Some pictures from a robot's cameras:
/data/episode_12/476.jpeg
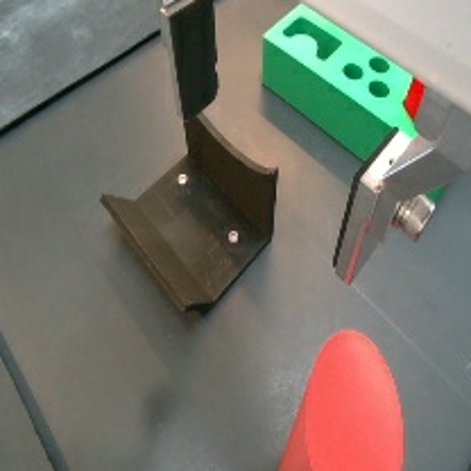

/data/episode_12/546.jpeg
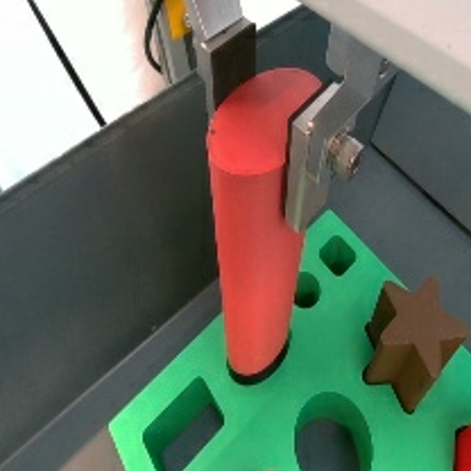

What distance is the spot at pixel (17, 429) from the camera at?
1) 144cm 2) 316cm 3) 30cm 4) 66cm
3
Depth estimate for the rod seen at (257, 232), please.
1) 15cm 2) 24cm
1
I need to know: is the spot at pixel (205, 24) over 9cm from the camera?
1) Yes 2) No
1
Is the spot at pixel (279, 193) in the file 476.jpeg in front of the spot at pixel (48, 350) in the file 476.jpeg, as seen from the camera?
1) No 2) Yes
1
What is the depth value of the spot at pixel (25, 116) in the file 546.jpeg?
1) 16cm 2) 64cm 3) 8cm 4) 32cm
4
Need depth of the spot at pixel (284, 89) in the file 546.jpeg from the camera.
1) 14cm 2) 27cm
1
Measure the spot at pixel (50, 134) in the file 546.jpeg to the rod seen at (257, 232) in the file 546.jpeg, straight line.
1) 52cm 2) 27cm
2
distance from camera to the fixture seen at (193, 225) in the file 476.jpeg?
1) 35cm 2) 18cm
1
